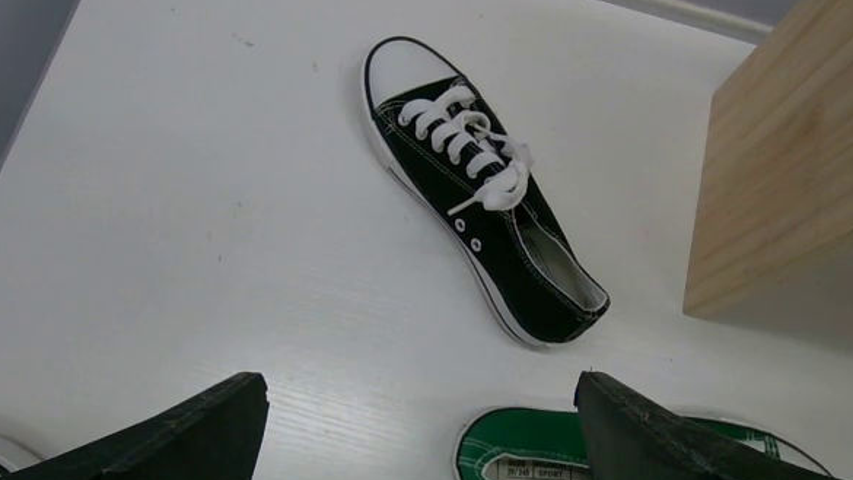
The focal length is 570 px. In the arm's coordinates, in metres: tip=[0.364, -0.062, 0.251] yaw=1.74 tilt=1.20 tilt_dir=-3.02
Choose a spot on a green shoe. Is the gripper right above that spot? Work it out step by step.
Green shoe: pixel (521, 464)
Where the gripper would land: (389, 454)
Offset right in the image ~ 0.072 m
Offset up in the image ~ -0.010 m
Image right, in the arm's axes = (cos(yaw), sin(yaw)) = (cos(1.74), sin(1.74)) = (-0.168, 0.986)
Image up, in the arm's axes = (-sin(yaw), cos(yaw)) = (-0.986, -0.168)
Move = offset right * image right + offset up * image up = 0.072 * (-0.168, 0.986) + (-0.010) * (-0.986, -0.168) = (-0.002, 0.073) m
New position = tip + move = (0.364, -0.062) + (-0.002, 0.073) = (0.362, 0.011) m
Length of the move = sqrt((-0.002)**2 + 0.073**2) = 0.073 m
Lined up (within 0.02 m)? 0.073 >= 0.02, so no
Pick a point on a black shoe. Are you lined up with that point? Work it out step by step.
Black shoe: pixel (436, 136)
Where the gripper would land: (389, 454)
Offset right in the image ~ 0.022 m
Offset up in the image ~ 0.191 m
Image right, in the arm's axes = (cos(yaw), sin(yaw)) = (cos(1.74), sin(1.74)) = (-0.168, 0.986)
Image up, in the arm's axes = (-sin(yaw), cos(yaw)) = (-0.986, -0.168)
Move = offset right * image right + offset up * image up = 0.022 * (-0.168, 0.986) + 0.191 * (-0.986, -0.168) = (-0.192, -0.010) m
New position = tip + move = (0.364, -0.062) + (-0.192, -0.010) = (0.172, -0.072) m
Length of the move = sqrt((-0.192)**2 + (-0.010)**2) = 0.192 m
Lined up (within 0.02 m)? 0.192 >= 0.02, so no
